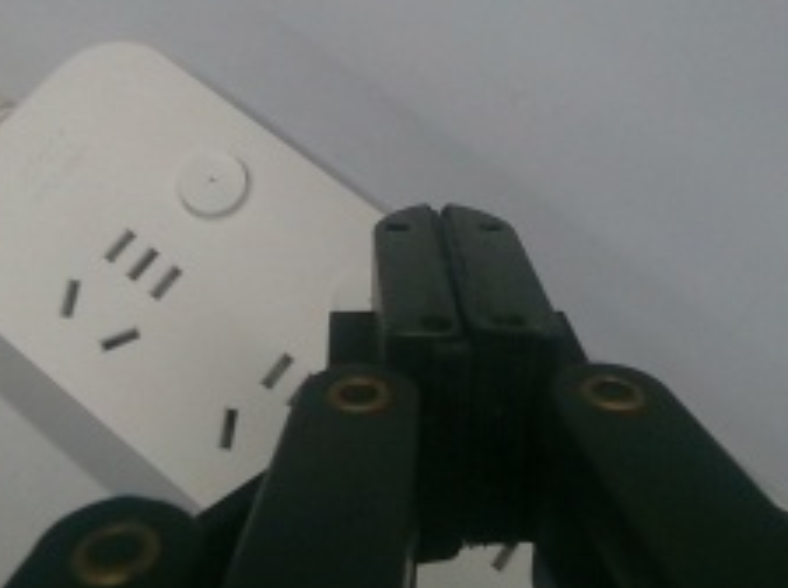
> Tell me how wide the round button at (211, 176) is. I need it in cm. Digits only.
1.4
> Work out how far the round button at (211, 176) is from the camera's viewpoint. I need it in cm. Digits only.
16.0
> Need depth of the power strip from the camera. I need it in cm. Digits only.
15.7
